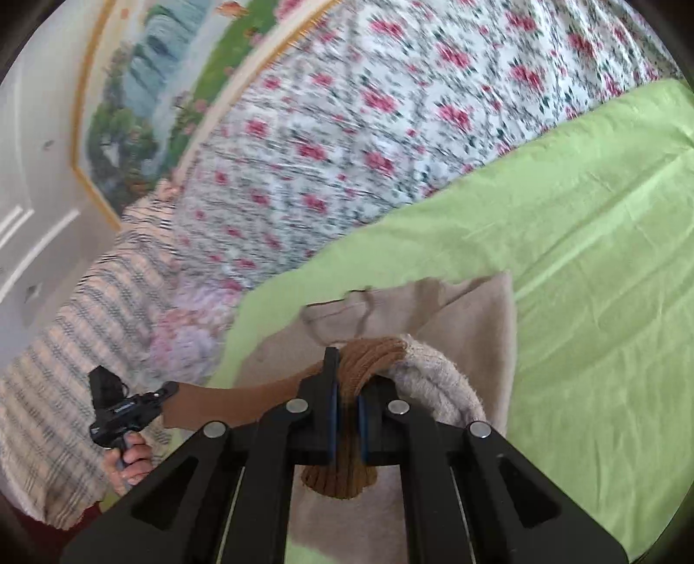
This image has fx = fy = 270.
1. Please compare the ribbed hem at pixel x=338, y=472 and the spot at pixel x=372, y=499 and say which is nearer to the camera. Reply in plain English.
That would be the ribbed hem at pixel x=338, y=472.
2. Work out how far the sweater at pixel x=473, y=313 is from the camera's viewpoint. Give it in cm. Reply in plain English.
The depth is 23.5 cm.
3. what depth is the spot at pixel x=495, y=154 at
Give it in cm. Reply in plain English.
The camera is 30.3 cm from the spot at pixel x=495, y=154.
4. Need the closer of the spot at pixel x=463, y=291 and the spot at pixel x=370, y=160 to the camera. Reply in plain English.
It looks like the spot at pixel x=463, y=291 is nearer.
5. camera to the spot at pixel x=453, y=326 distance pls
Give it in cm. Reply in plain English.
Estimated at 24.5 cm.
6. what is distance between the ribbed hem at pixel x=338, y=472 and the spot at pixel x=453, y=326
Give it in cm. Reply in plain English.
Straight line: 19.5 cm.
